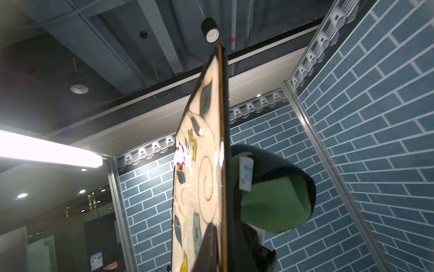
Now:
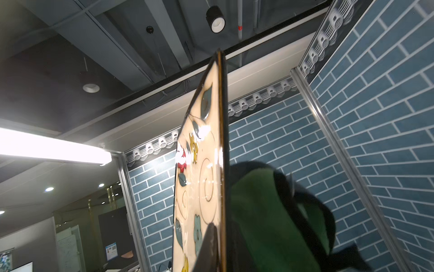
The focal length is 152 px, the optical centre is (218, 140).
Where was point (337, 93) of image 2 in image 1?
[323, 106]
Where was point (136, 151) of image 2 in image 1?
[128, 155]
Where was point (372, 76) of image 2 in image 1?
[354, 92]
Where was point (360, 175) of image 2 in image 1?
[344, 182]
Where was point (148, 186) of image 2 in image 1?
[139, 192]
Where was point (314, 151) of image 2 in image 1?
[303, 158]
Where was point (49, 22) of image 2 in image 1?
[39, 19]
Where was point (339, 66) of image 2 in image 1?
[326, 82]
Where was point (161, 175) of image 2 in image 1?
[154, 180]
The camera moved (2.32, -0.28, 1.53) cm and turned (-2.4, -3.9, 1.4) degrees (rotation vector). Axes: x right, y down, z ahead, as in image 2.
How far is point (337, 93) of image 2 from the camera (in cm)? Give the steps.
In image 1: (323, 106)
Lens distortion: small
Corrected for the turn = (323, 106) rotated by (2.4, 3.9, -1.4) degrees = (339, 94)
Parallax in x = 339 - 337 = 2 px, too small to triangulate
Depth ~ 59.2 cm
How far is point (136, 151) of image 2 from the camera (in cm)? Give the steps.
In image 1: (128, 155)
Lens distortion: small
Corrected for the turn = (128, 155) rotated by (2.4, 3.9, -1.4) degrees = (142, 150)
Parallax in x = 142 - 136 = 6 px, too small to triangulate
Depth ~ 79.4 cm
